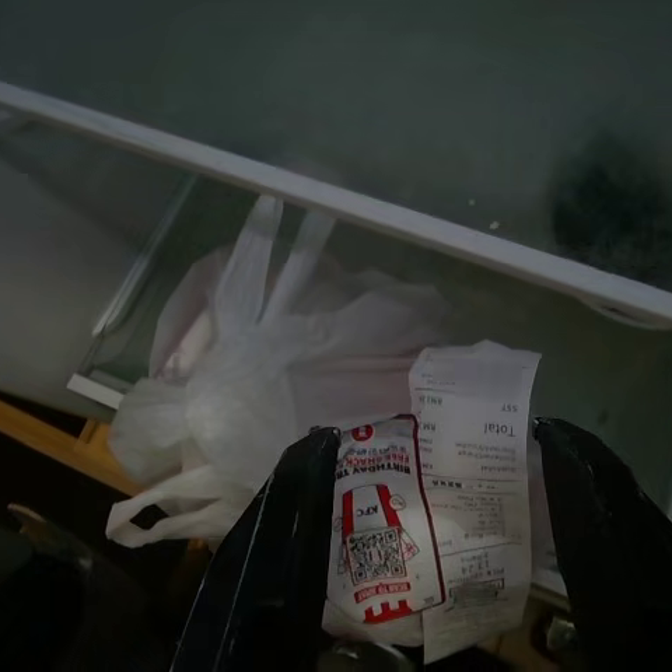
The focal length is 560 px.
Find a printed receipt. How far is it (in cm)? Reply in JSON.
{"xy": [469, 391], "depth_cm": 26.5}
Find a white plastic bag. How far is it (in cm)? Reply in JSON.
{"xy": [314, 349], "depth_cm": 28.8}
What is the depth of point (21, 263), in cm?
36.1
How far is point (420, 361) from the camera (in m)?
0.287
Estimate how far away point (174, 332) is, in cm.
37.0
